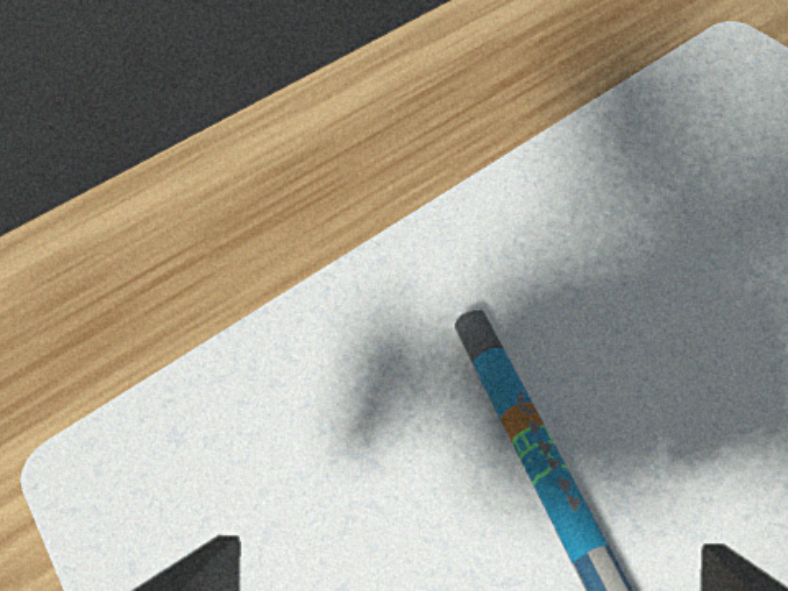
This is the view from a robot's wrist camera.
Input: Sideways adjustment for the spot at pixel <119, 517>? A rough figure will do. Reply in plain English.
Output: The lateral move that lines the hand up with the spot at pixel <119, 517> is 9 centimetres left.
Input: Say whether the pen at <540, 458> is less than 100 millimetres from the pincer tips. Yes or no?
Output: Yes.
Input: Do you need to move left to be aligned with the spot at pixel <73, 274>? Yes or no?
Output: Yes.
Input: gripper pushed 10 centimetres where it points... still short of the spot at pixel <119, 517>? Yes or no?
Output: No.
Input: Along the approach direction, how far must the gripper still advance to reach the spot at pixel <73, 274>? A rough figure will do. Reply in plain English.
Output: Along where the gripper points, the separation between its tips and the spot at pixel <73, 274> is 12 centimetres.
